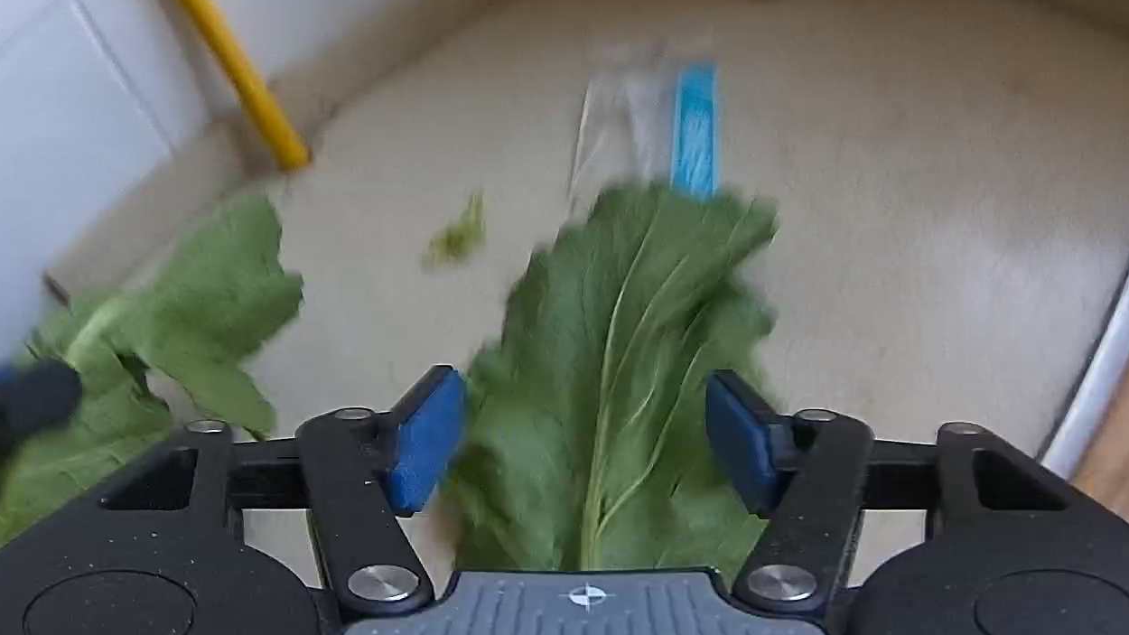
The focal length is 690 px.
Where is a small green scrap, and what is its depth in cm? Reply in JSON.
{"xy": [458, 237], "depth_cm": 31.8}
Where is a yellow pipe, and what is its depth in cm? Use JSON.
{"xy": [264, 124], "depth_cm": 38.0}
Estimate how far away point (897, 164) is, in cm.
27.7
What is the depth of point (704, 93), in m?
0.339
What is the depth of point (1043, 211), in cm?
23.9
